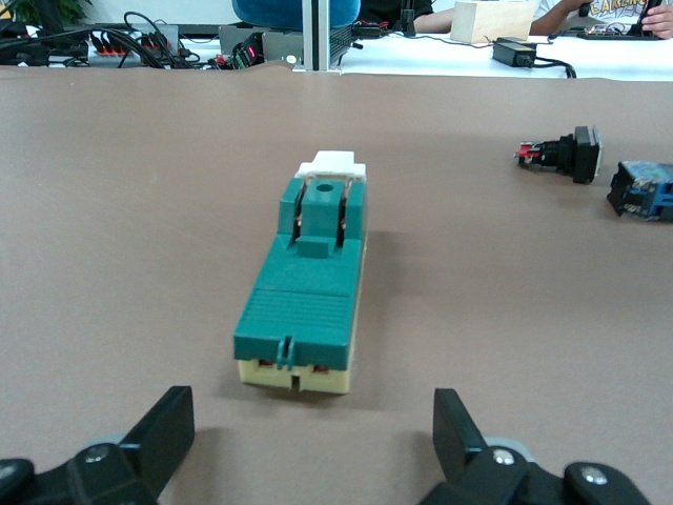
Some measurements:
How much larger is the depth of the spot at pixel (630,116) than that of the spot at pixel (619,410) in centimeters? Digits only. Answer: 33.6
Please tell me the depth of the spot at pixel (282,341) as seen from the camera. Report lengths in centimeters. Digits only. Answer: 14.8
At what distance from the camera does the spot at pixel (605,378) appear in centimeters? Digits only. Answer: 17.1
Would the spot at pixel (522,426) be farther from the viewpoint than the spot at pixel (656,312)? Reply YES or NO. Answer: NO
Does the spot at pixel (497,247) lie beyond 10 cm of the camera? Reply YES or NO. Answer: YES
